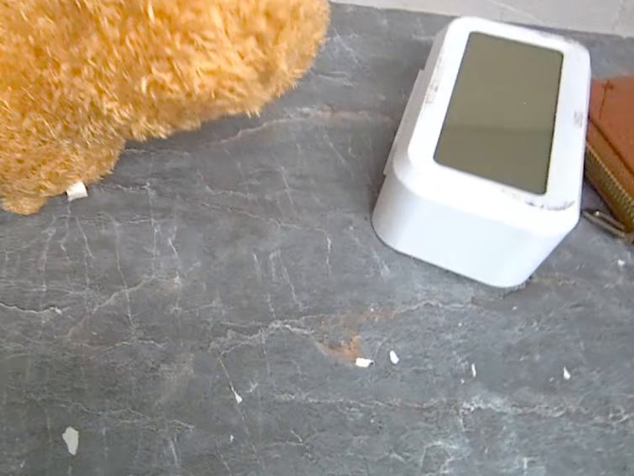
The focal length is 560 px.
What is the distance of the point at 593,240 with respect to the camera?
0.347 m

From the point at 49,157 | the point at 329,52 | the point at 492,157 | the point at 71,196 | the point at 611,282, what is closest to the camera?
the point at 49,157

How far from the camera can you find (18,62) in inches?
7.53

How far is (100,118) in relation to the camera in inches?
7.50

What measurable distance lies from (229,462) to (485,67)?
230 millimetres

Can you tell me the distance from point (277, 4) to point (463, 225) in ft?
0.496

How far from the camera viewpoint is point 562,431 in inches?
10.81

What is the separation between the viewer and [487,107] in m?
0.314

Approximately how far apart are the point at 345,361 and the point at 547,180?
0.113 metres

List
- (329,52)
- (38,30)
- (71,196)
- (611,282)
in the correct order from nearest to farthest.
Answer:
(38,30), (71,196), (611,282), (329,52)

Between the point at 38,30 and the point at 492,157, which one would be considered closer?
the point at 38,30

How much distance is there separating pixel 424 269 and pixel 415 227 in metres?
0.025

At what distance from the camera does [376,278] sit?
0.971 feet

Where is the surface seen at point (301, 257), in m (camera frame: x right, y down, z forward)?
(-0.010, 0.009, 0.293)

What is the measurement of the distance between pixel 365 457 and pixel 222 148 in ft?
0.552

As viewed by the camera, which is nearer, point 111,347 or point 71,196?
point 111,347

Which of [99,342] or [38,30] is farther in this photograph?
[99,342]

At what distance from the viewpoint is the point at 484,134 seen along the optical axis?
0.301 meters

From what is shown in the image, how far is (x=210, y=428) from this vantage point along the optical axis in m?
0.228

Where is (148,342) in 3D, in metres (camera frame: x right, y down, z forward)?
(-0.074, 0.043, 0.242)

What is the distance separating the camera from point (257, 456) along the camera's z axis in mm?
228

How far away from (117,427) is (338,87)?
245 mm

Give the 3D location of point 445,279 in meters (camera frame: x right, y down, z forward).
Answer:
(0.056, 0.019, 0.307)
